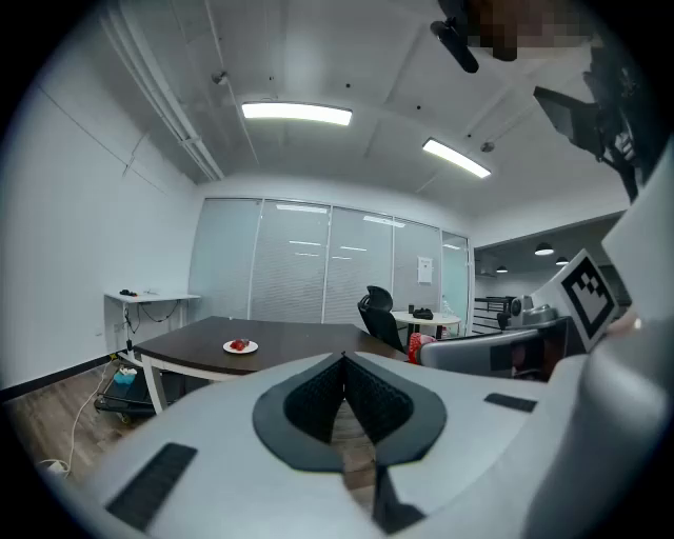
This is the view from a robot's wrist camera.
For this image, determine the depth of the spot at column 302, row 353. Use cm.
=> 66.7cm.
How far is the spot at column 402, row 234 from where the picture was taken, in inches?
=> 99.6in.
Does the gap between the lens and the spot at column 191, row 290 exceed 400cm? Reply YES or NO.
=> NO.
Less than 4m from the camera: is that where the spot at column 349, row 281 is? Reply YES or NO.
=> YES.
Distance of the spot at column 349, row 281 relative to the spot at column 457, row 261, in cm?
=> 229.6cm.
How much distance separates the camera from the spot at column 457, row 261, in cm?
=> 275.3cm.
